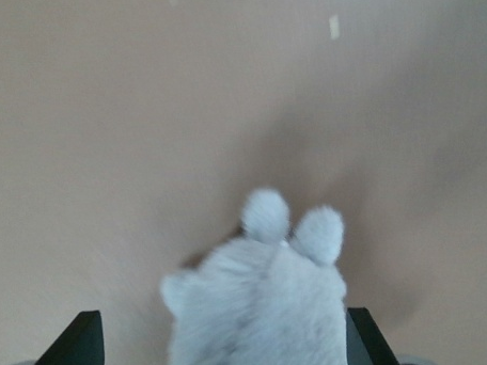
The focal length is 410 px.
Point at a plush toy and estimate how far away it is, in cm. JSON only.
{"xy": [257, 351], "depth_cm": 17.9}
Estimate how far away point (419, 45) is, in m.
0.203
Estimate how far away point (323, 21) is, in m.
0.207
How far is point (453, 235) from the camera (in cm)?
21.1
